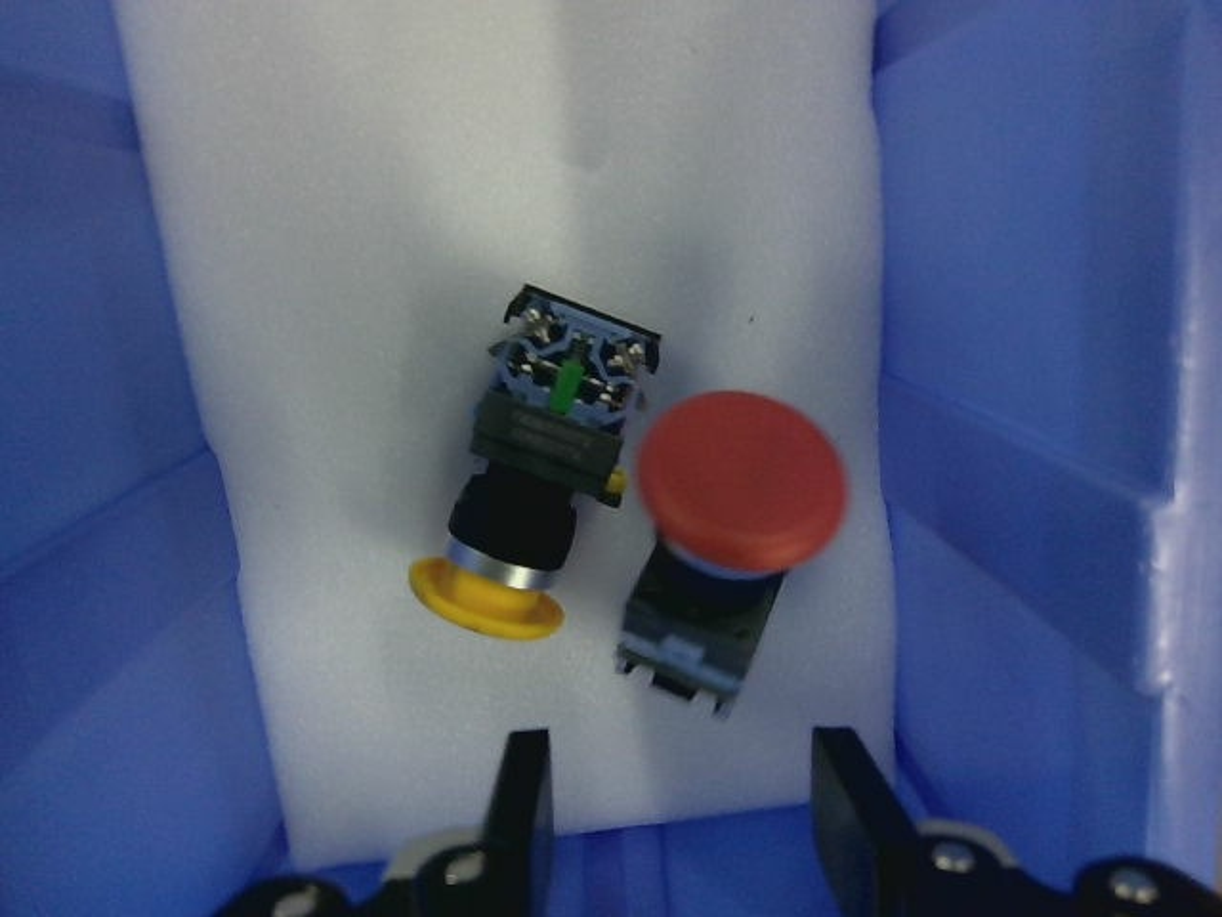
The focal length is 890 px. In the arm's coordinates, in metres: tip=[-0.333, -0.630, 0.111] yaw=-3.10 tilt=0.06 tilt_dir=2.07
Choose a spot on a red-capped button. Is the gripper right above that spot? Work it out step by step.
Red-capped button: at (745, 488)
Going straight down, the gripper lands at: (661, 679)
Gap right in the image ≈ 0.018 m
Gap up in the image ≈ 0.045 m
Image right, in the arm's axes = (cos(yaw), sin(yaw)) = (cos(-3.10), sin(-3.10)) = (-0.999, -0.042)
Image up, in the arm's axes = (-sin(yaw), cos(yaw)) = (0.042, -0.999)
Move = gap right × image right + gap up × image up = 0.018 × (-0.999, -0.042) + 0.045 × (0.042, -0.999) = (-0.016, -0.046) m
New position = tip + move = (-0.333, -0.630) + (-0.016, -0.046) = (-0.349, -0.676) m
Distance to move = √((-0.016)² + (-0.046)²) = 0.049 m
Lined up (within 0.02 m)? 0.049 ≥ 0.02, so no
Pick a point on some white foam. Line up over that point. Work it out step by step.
White foam: at (375, 163)
Going straight down, the gripper lands at: (661, 679)
Gap right in the image ≈ -0.064 m
Gap up in the image ≈ 0.120 m
Image right, in the arm's axes = (cos(yaw), sin(yaw)) = (cos(-3.10), sin(-3.10)) = (-0.999, -0.042)
Image up, in the arm's axes = (-sin(yaw), cos(yaw)) = (0.042, -0.999)
Move = gap right × image right + gap up × image up = -0.064 × (-0.999, -0.042) + 0.120 × (0.042, -0.999) = (0.069, -0.117) m
New position = tip + move = (-0.333, -0.630) + (0.069, -0.117) = (-0.264, -0.747) m
Distance to move = √(0.069² + (-0.117)²) = 0.136 m
Lined up already (within 0.02 m)? 0.136 ≥ 0.02, so no
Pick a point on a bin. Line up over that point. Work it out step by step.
Bin: at (1051, 132)
Going straight down, the gripper lands at: (661, 679)
Gap right in the image ≈ 0.066 m
Gap up in the image ≈ 0.110 m
Image right, in the arm's axes = (cos(yaw), sin(yaw)) = (cos(-3.10), sin(-3.10)) = (-0.999, -0.042)
Image up, in the arm's axes = (-sin(yaw), cos(yaw)) = (0.042, -0.999)
Move = gap right × image right + gap up × image up = 0.066 × (-0.999, -0.042) + 0.110 × (0.042, -0.999) = (-0.061, -0.113) m
New position = tip + move = (-0.333, -0.630) + (-0.061, -0.113) = (-0.394, -0.743) m
Distance to move = √((-0.061)² + (-0.113)²) = 0.128 m
Lined up already (within 0.02 m)? 0.128 ≥ 0.02, so no
